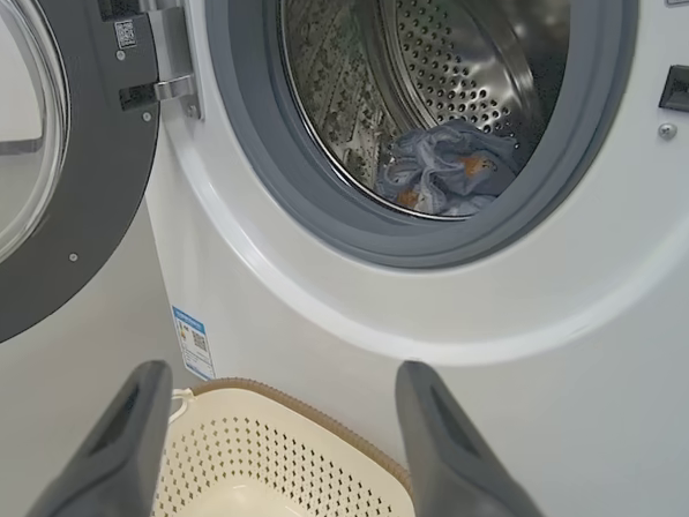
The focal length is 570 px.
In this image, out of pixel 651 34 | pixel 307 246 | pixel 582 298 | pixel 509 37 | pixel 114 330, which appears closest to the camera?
pixel 651 34

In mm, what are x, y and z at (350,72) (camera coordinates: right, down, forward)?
(4, -199, 626)

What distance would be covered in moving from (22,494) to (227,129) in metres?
0.48

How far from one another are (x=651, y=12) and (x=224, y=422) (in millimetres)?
498

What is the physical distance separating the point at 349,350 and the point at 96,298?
622 mm

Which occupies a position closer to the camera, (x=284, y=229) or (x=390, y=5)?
(x=284, y=229)

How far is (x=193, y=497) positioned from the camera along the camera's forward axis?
59.2cm

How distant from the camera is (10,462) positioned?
0.64 metres

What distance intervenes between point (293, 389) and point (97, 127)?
32.5 cm

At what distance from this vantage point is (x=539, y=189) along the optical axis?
0.36 m

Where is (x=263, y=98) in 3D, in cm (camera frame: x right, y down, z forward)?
(-7.1, -13.8, 49.5)

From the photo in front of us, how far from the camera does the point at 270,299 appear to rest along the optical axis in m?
0.55

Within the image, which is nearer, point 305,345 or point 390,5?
point 305,345

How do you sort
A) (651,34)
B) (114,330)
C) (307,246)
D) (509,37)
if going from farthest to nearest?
(114,330) → (509,37) → (307,246) → (651,34)

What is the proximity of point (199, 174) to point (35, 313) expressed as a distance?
202 millimetres

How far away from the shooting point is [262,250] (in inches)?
21.58

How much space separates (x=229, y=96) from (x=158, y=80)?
6.3cm

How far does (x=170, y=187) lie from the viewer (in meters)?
0.58

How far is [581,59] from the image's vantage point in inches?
12.33

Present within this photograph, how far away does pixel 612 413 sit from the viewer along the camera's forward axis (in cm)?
37.9

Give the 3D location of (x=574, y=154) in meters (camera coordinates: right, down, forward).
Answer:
(0.125, -0.058, 0.339)

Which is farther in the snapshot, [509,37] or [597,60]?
[509,37]

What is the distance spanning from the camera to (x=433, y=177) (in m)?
0.56
